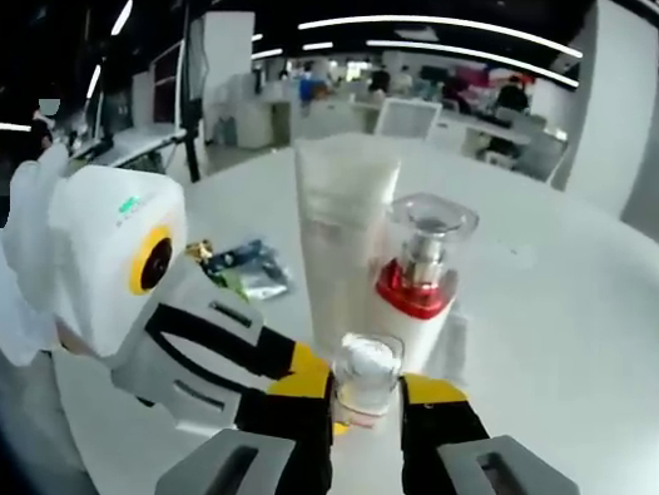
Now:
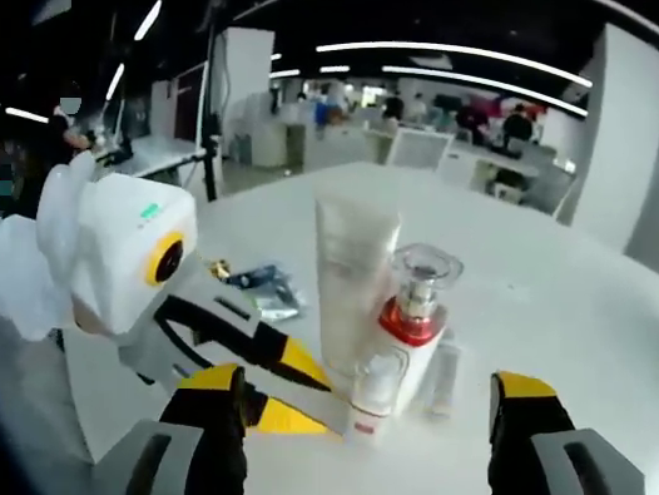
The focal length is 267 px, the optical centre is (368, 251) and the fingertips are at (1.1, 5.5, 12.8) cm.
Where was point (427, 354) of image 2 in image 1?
[437, 325]
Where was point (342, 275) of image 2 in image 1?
[330, 236]
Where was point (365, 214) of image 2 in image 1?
[354, 161]
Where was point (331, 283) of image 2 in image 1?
[317, 247]
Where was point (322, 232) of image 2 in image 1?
[303, 187]
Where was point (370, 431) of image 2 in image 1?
[369, 427]
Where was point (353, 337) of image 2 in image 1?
[347, 310]
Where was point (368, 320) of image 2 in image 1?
[364, 288]
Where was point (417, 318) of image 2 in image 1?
[425, 284]
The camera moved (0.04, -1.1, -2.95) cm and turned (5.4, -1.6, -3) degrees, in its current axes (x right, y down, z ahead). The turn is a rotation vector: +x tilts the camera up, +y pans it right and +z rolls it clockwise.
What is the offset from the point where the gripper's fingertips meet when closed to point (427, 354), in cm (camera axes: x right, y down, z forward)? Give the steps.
Match in image 1: (437, 325)
Lens distortion: too large to triangulate
Depth by eye ≈ 16.8 cm
Right of the camera ≈ 4.0 cm
Down from the camera ≈ 7.0 cm
From the fingertips = (right, down, depth) - fingertips = (4.0, 7.0, 16.8) - (1.1, 5.5, 12.8) = (2.9, 1.5, 4.0) cm
Between the fingers? no
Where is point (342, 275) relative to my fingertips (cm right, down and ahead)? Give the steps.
Match in image 1: (330, 236)
Lens distortion: small
With the camera's turn undone = (330, 236) rotated by (-5.4, 1.6, 3) degrees = (338, 259)
Parallax in y = 259 - 275 = -16 px
Pixels from centre = 259 - 251 = 8 px
Depth = (focal length · move down - pixels from centre · move ahead) / parallax = (267 · (-1.1) - 8 · (-2.95)) / (-16) = (-293.7 - (-23.6)) / (-16) = -270.1 / (-16) = 16.9 cm
Right of the camera = (x - centre x) · depth / focal length = (342 - 368) · 16.9 / 267 = -1.6 cm
Down from the camera = (y - centre y) · depth / focal length = (275 - 251) · 16.9 / 267 = 1.5 cm
From the fingertips = (right, down, depth) - fingertips = (-1.6, 1.5, 16.9) - (1.1, 5.5, 12.8) = (-2.7, -4.0, 4.1) cm
Between the fingers? no
